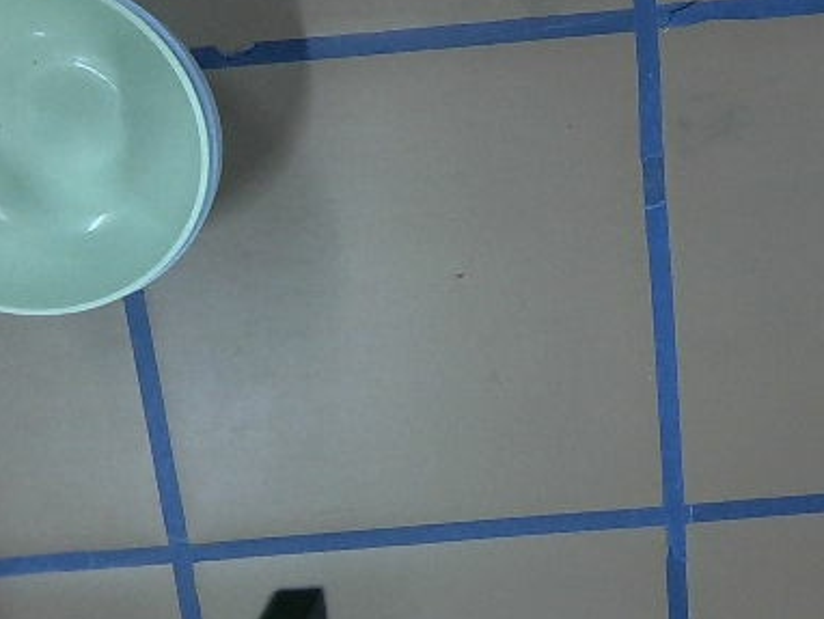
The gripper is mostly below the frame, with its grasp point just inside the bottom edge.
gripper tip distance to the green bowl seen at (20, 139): 15.2in.
